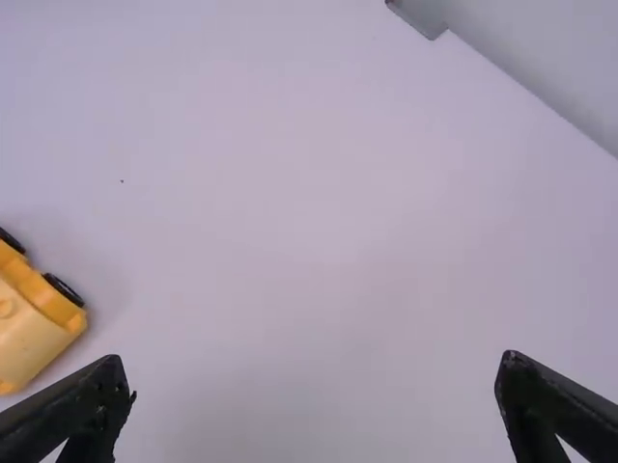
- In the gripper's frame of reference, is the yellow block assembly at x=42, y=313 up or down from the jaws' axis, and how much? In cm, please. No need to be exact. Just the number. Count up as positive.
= -4
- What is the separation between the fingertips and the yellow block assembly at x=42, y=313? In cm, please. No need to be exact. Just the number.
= 16
